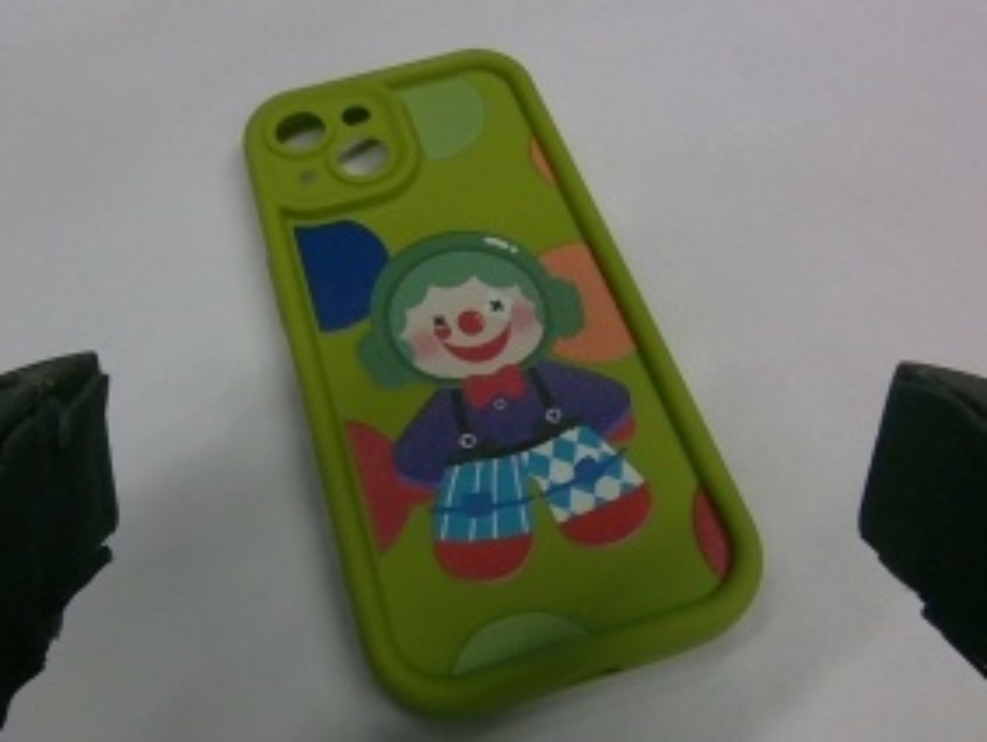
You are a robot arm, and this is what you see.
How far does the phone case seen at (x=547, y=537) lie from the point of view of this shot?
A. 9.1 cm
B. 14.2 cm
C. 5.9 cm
B
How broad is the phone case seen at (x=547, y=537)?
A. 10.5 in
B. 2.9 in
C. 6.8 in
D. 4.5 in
B
